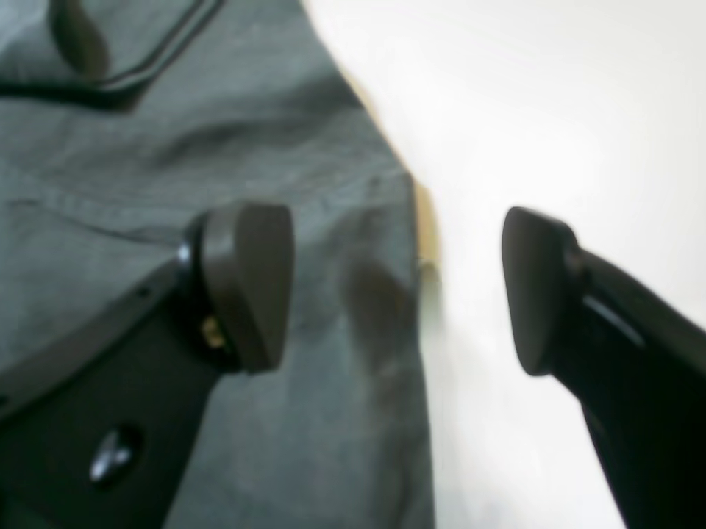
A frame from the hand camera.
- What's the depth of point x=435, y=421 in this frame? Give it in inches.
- Around 5.8 in
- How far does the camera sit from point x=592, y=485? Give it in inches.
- Around 5.5 in
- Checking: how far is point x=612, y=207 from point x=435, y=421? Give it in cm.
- Around 10.4 cm
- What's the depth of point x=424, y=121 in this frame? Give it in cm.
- Around 15.0 cm
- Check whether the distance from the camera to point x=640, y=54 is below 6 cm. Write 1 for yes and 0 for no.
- 0
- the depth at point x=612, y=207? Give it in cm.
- Around 14.2 cm
